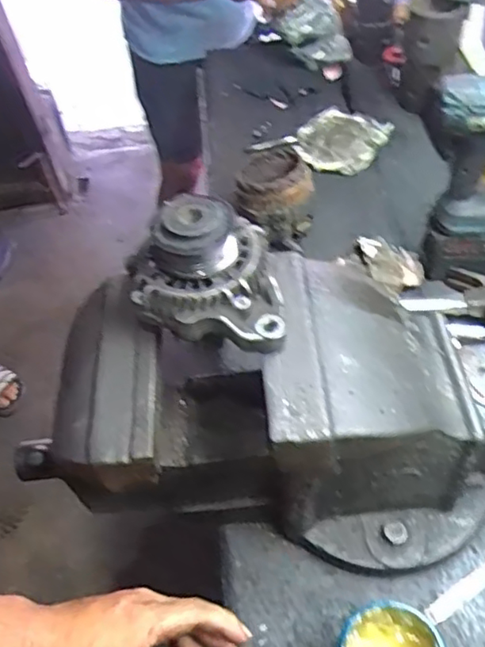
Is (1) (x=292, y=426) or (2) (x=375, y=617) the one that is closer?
(1) (x=292, y=426)

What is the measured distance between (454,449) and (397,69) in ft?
2.908

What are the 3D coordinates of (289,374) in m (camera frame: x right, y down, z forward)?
(0.037, 0.041, 0.485)

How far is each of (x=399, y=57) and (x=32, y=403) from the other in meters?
1.313

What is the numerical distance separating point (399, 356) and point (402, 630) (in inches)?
9.67

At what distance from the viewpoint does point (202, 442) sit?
23.26 inches

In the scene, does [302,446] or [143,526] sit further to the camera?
[143,526]

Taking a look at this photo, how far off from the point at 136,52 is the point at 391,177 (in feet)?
2.548

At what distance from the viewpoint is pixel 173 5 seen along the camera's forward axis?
1.260 meters

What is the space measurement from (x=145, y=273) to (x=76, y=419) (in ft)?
0.421

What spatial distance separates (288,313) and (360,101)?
762mm

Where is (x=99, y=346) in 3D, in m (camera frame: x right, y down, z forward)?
(-0.123, 0.020, 0.530)

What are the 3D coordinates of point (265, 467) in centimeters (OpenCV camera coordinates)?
(2.2, 13.6, 58.1)

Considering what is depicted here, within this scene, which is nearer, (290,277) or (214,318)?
(214,318)

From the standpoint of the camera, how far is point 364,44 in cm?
123.7

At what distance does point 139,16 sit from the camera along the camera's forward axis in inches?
52.32

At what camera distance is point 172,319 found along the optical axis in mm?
489

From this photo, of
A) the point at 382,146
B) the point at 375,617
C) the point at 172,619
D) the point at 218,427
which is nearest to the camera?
the point at 172,619

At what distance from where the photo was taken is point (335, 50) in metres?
1.211

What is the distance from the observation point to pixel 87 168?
2485 mm

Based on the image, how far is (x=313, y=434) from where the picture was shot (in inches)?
17.92

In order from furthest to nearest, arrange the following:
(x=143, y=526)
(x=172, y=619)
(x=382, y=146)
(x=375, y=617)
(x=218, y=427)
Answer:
(x=143, y=526), (x=382, y=146), (x=218, y=427), (x=375, y=617), (x=172, y=619)

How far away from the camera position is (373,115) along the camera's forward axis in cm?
111.5
